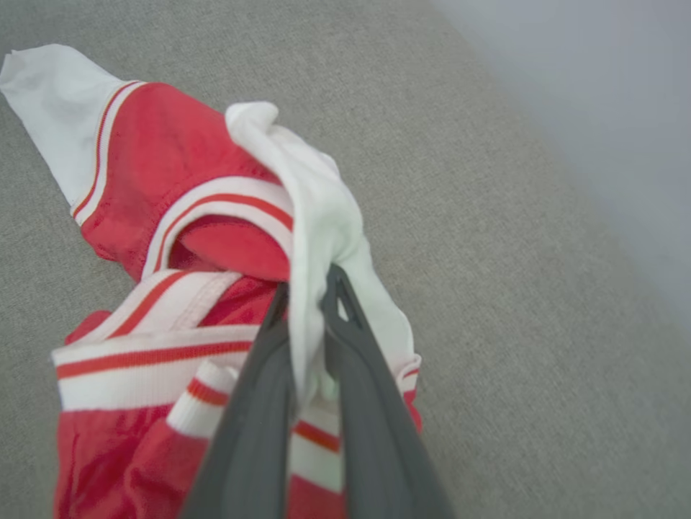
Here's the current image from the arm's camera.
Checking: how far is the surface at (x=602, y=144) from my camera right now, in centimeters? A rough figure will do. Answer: 45 centimeters.
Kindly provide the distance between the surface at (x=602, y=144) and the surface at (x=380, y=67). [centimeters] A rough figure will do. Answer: 33 centimeters.
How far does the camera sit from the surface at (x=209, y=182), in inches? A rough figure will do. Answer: 5 inches.
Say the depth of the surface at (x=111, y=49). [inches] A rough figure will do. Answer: 9 inches.
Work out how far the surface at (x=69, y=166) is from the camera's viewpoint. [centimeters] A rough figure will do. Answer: 19 centimeters.
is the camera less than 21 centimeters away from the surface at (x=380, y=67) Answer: No.
